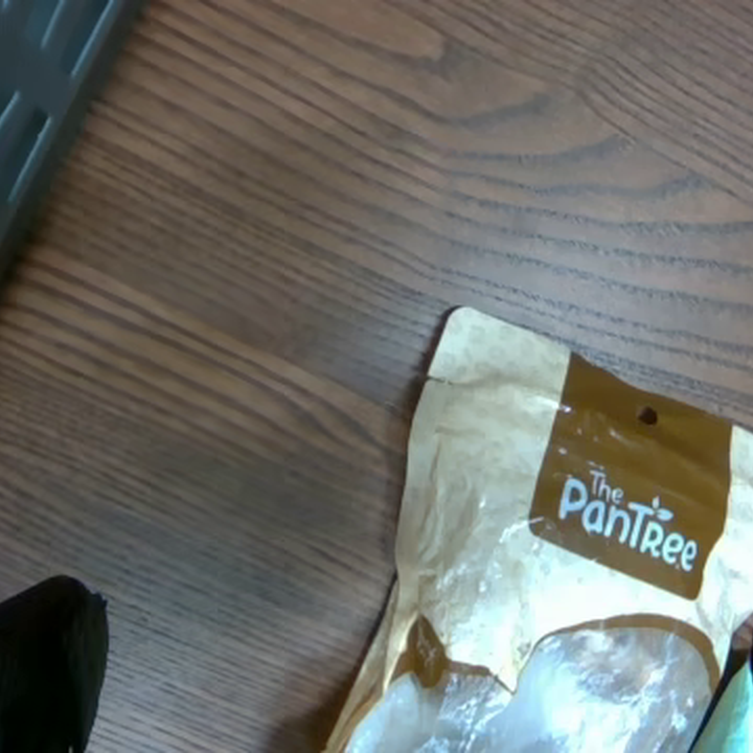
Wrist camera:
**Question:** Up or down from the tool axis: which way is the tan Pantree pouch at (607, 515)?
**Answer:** down

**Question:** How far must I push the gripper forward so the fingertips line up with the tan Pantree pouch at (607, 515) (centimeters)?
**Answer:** 10.3 cm

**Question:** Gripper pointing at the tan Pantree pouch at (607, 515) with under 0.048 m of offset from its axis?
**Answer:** no

